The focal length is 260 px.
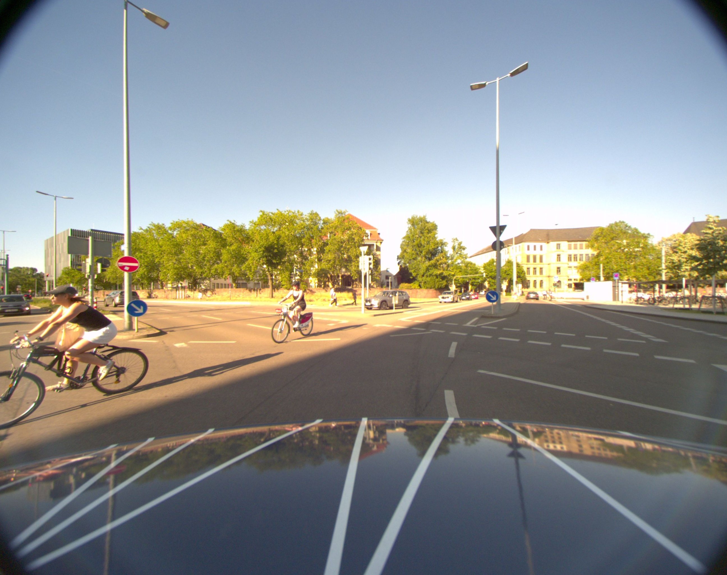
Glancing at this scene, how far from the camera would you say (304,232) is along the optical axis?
196ft

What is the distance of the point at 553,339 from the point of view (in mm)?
7762

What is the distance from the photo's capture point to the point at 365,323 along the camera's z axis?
11.2 m

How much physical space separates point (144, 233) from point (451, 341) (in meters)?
80.5

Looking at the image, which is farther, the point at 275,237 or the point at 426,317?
the point at 275,237

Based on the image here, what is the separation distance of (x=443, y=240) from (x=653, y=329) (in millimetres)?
60365

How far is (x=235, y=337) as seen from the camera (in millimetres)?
8836

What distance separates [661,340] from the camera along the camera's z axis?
7.62 metres

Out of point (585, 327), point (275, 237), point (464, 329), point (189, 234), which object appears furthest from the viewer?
point (189, 234)

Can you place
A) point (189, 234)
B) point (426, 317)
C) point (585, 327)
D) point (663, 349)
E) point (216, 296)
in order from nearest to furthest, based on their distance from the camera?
point (663, 349)
point (585, 327)
point (426, 317)
point (216, 296)
point (189, 234)

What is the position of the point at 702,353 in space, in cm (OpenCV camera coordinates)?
(795, 149, 601)

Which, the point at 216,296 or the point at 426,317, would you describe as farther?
the point at 216,296

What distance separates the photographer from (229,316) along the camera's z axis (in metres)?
15.5

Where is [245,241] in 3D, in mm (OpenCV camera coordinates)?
(-26635, -10872, 57113)

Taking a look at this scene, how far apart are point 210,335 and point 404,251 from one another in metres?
68.6

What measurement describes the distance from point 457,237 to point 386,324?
2357 inches

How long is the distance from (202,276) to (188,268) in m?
3.73

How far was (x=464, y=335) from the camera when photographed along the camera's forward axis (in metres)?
8.58

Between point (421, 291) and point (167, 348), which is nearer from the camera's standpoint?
point (167, 348)

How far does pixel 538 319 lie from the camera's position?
12607 mm

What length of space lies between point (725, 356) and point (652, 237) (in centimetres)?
9027

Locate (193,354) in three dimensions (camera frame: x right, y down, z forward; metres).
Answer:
(-4.42, 1.66, 6.61)

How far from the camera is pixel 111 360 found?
368 centimetres
